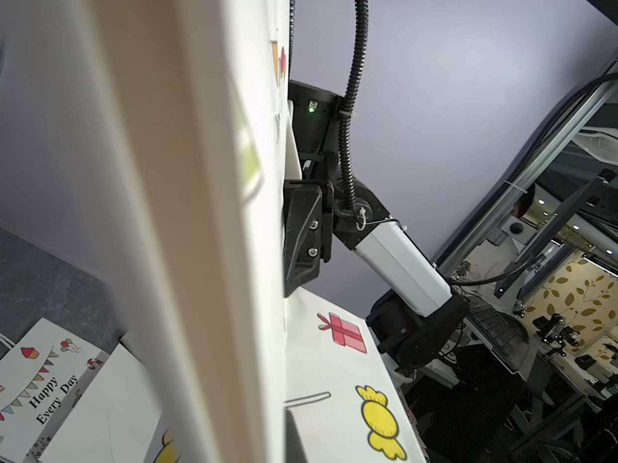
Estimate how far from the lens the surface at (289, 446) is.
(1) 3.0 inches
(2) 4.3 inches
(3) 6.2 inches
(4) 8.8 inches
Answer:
1
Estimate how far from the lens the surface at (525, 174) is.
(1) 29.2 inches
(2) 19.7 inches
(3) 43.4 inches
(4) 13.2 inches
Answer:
1
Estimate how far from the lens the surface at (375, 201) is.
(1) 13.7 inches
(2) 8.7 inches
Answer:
1
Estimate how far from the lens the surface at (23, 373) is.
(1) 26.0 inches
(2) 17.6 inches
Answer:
2
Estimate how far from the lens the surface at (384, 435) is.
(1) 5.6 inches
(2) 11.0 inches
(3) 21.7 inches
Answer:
1
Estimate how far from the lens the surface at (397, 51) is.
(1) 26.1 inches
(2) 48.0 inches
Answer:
1
